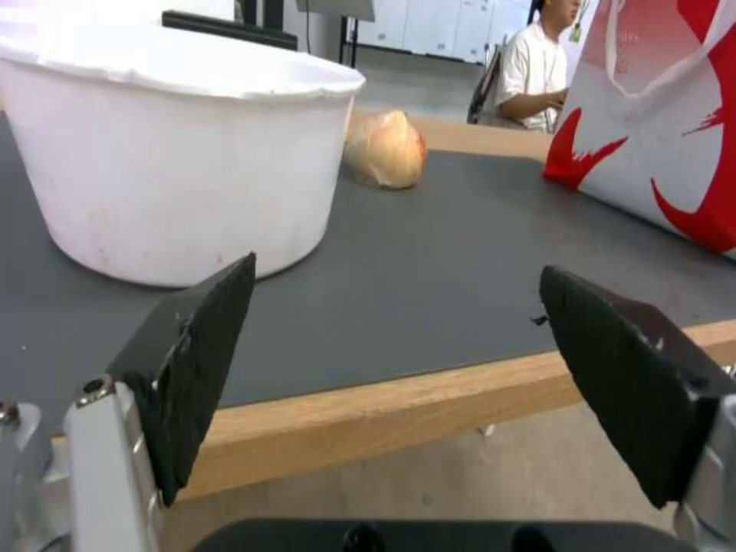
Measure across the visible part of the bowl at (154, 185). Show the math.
Real size ≈ 20.7 cm
Edges: (135, 282), (185, 30)
Apparent size = √((185 - 135)² + (282 - 30)²) = 257 px
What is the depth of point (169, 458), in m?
0.08
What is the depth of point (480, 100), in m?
2.28
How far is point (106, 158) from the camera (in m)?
0.20
